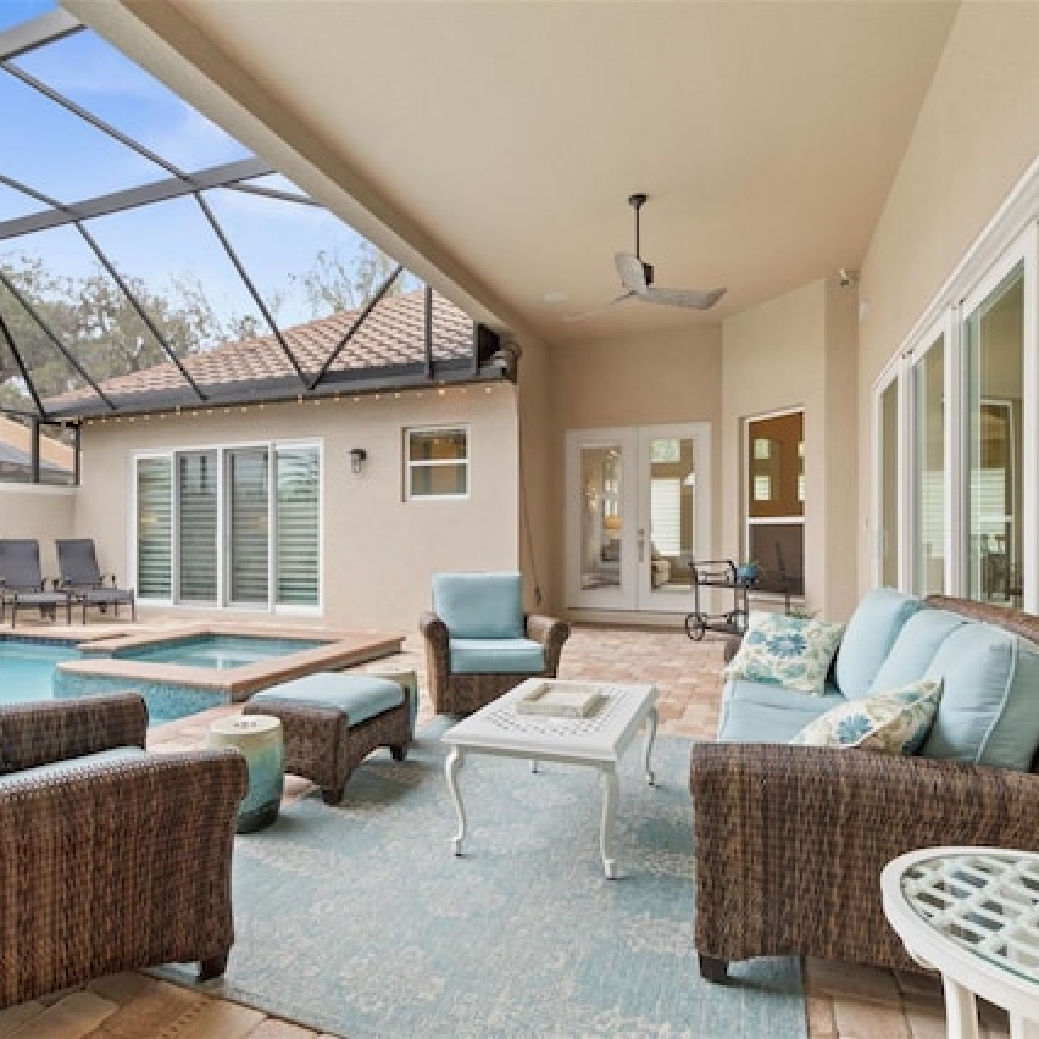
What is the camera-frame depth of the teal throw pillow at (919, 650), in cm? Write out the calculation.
Opposite edges: (944, 609), (879, 692)
True size across the line of sight ≈ 34.1 cm
Apparent size = √((944 − 879)² + (692 − 609)²) = 105 px
Focal length ≈ 710 px
Depth = focal length × true size ÷ apparent size = 710 × 34.1 ÷ 105 = 230.6 cm
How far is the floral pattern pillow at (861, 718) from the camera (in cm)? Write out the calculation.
Opposite edges: (793, 742), (939, 701)
True size across the line of sight ≈ 38.7 cm
Apparent size = √((939 − 793)² + (742 − 701)²) = 152 px
Depth = focal length × true size ÷ apparent size = 710 × 38.7 ÷ 152 = 180.8 cm
